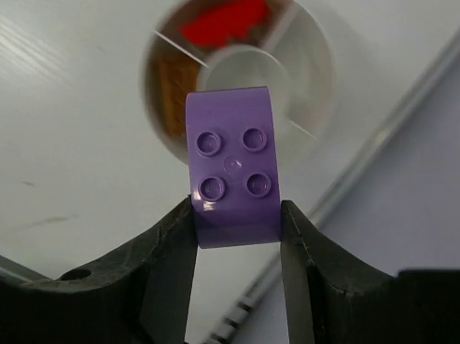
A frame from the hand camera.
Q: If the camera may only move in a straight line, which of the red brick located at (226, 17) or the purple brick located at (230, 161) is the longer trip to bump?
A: the red brick
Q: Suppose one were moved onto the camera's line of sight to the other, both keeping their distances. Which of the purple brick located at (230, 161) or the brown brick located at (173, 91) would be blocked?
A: the brown brick
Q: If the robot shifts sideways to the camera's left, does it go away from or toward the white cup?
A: away from
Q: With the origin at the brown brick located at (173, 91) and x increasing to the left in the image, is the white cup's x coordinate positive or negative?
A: negative
